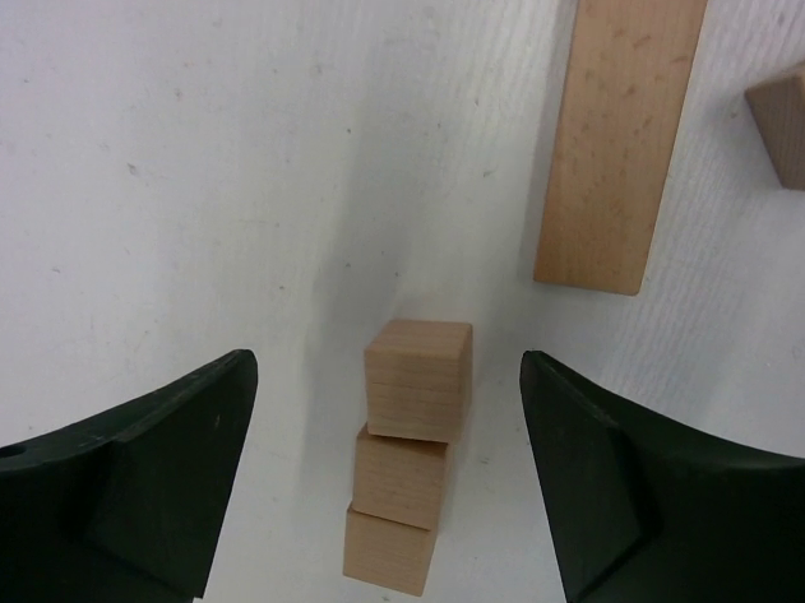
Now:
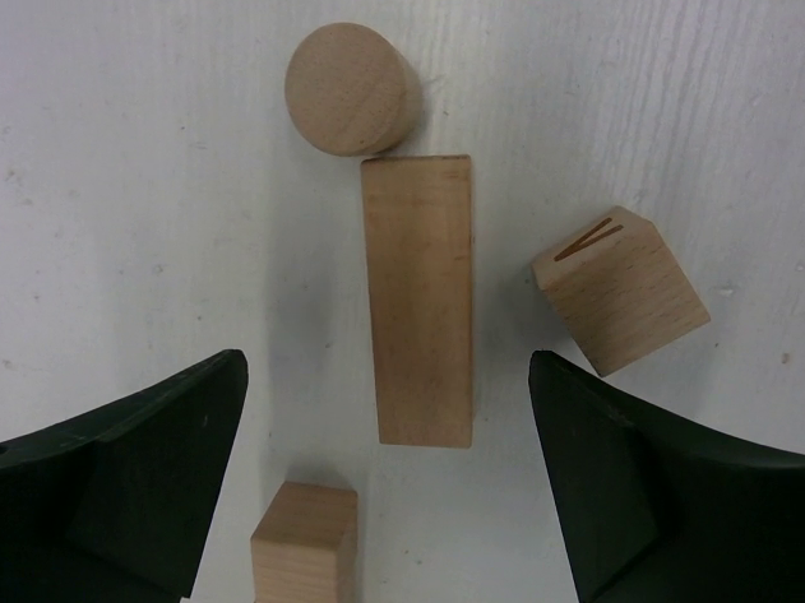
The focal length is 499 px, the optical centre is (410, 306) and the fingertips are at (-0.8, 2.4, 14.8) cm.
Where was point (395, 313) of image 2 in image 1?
[586, 123]
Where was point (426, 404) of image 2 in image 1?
[599, 236]
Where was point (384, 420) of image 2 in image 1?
[546, 249]
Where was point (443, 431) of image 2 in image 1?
[611, 272]
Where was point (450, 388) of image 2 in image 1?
[631, 218]
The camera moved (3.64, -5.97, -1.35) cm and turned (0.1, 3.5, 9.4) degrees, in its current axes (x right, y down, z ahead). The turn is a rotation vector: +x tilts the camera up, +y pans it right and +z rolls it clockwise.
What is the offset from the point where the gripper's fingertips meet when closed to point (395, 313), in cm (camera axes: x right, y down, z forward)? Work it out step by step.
In image 1: (586, 123)
Lens distortion: small
With the camera's turn undone = (586, 123) rotated by (-0.1, -3.5, -9.4) degrees = (521, 104)
Parallax in y = 104 - 313 = -209 px
Pixels from centre = 104 - 306 = -202 px
Depth = (focal length × move down - pixels from centre × move ahead) / parallax = (499 × (-5.97) - (-202) × (-1.35)) / (-209) = (-2979.03 - 272.7) / (-209) = -3251.73 / (-209) = 15.6 cm
Right of the camera = (x - centre x) × depth / focal length = (395 - 410) × 15.6 / 499 = -0.5 cm
Down from the camera = (y - centre y) × depth / focal length = (313 - 306) × 15.6 / 499 = 0.2 cm
Offset = (right, down, depth) - fingertips = (-0.5, 0.2, 15.6) - (-0.8, 2.4, 14.8) = (0.3, -2.2, 0.8) cm
Is that point where the fingertips would close? no
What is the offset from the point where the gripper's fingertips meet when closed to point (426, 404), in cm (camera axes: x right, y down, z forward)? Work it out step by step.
In image 1: (599, 236)
Lens distortion: small
With the camera's turn undone = (599, 236) rotated by (-0.1, -3.5, -9.4) degrees = (551, 211)
Parallax in y = 211 - 404 = -193 px
Pixels from centre = 211 - 306 = -95 px
Depth = (focal length × move down - pixels from centre × move ahead) / parallax = (499 × (-5.97) - (-95) × (-1.35)) / (-193) = (-2979.03 - 128.25) / (-193) = -3107.28 / (-193) = 16.1 cm
Right of the camera = (x - centre x) × depth / focal length = (426 - 410) × 16.1 / 499 = 0.5 cm
Down from the camera = (y - centre y) × depth / focal length = (404 - 306) × 16.1 / 499 = 3.2 cm
Offset = (right, down, depth) - fingertips = (0.5, 3.2, 16.1) - (-0.8, 2.4, 14.8) = (1.3, 0.8, 1.3) cm
Is that point where the fingertips would close? maybe
